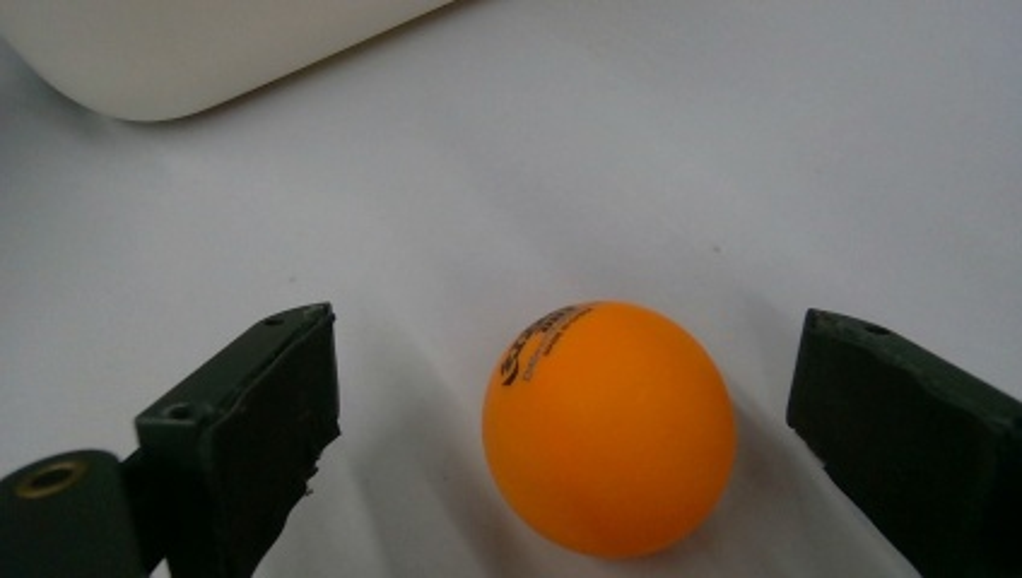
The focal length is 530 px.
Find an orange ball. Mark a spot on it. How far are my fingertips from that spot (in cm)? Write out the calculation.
Where the fingertips would meet: at (551, 319), depth ≈ 11.2 cm
Orange ball: at (608, 427), depth ≈ 7.1 cm
Ahead = object depth − fingertip depth = 7.1 − 11.2 = -4.1 cm
Right of the fingertips ≈ 0.4 cm
Down from the fingertips ≈ 1.2 cm
Straight-line distance = √(ahead² + right² + down²) = √((-4.1)² + 0.4² + 1.2²) = 4.3 cm
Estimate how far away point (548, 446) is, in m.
0.073
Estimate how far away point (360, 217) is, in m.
0.141
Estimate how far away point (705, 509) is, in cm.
7.7
